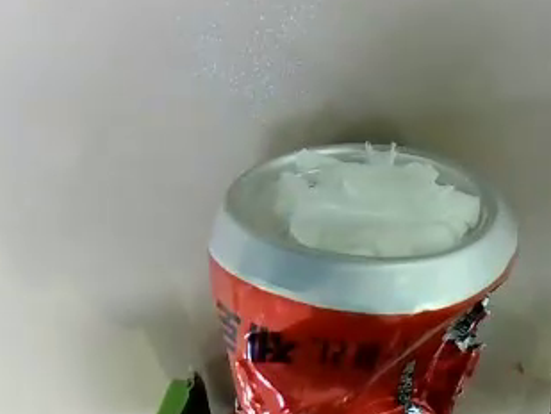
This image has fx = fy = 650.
the can @ (332,375) depth estimate (inches) = 4
the spot at (386,207) distance from lens (inches) = 4
the spot at (391,186) z-depth (inches) = 4
the spot at (197,309)/the spot at (507,191) farther from lens = spot at (197,309)
depth of the spot at (384,268) (inches) = 4
camera depth of the spot at (213,59) (inches) = 5
the spot at (505,331) depth (inches) = 6
the spot at (384,268)–the can @ (332,375) distance (inches) = 1
